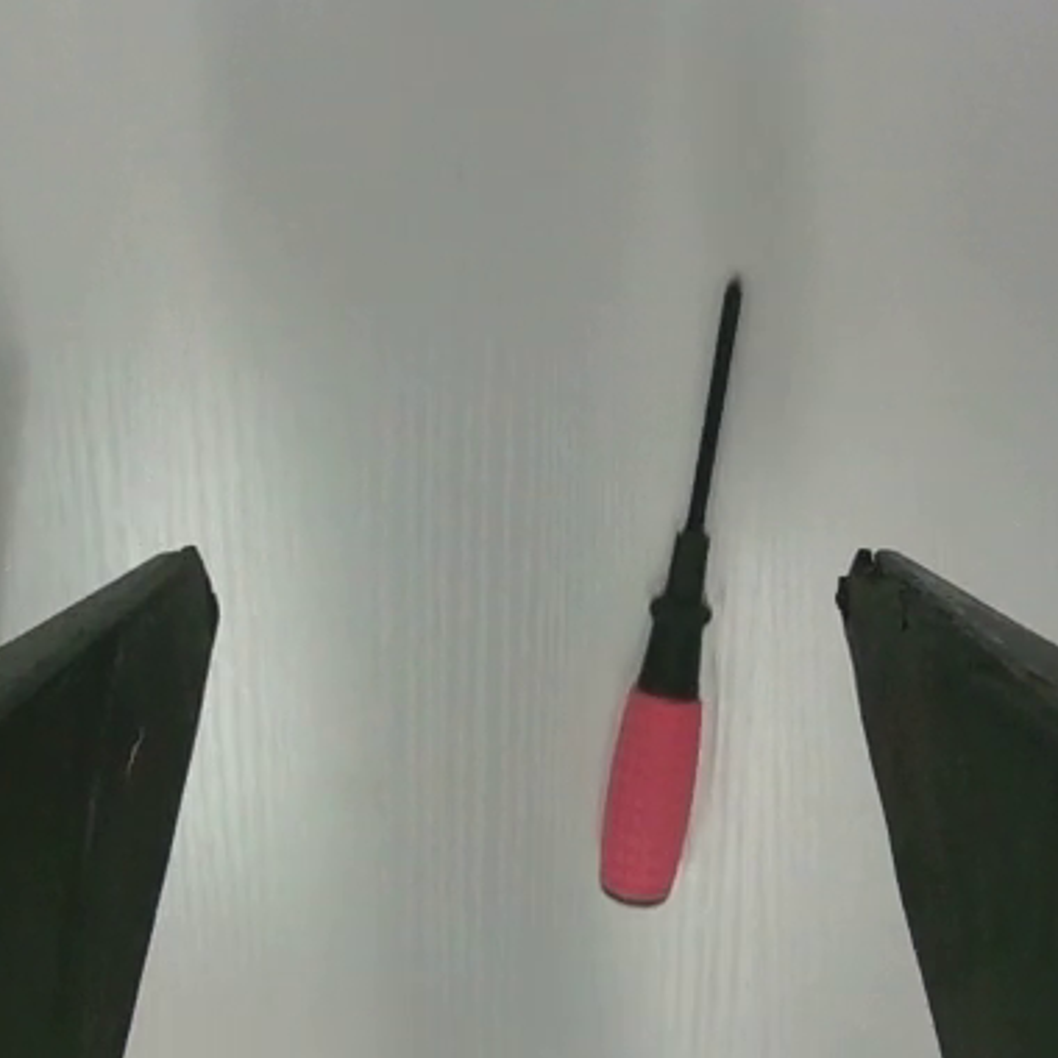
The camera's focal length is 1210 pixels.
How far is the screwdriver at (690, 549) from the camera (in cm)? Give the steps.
Physical span ≈ 17.1 cm
Opposite edges: (632, 902), (736, 278)
Span in the image = √((736 - 632)² + (902 - 278)²) = 633 px
Depth = focal length × physical span / span in the image = 1210 × 17.1 / 633 = 32.7 cm
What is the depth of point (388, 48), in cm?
32.7
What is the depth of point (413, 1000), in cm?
34.5
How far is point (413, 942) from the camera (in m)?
0.345
